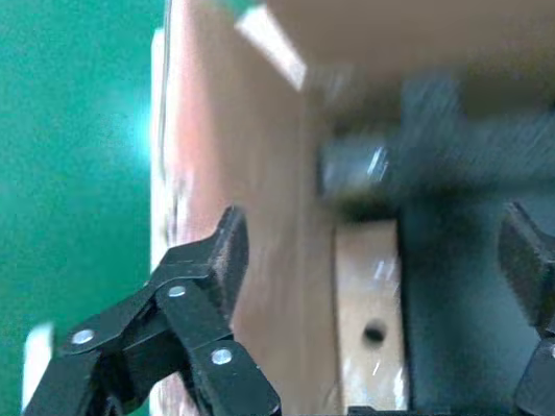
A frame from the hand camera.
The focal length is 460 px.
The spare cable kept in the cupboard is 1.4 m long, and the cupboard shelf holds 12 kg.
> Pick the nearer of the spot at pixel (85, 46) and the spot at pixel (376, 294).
the spot at pixel (376, 294)
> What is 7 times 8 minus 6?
50
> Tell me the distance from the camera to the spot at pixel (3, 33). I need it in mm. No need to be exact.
around 505 mm
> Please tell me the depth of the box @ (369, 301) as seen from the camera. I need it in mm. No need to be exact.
around 337 mm
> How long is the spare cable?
1.4 m
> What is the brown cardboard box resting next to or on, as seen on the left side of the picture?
It is by a bright green surface.
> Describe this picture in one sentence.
A blurry close-up from above shows black gripper fingers over an open cardboard box with dark items inside, next to a bright green surface.
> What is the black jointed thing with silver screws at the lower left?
It is a finger of the gripper.
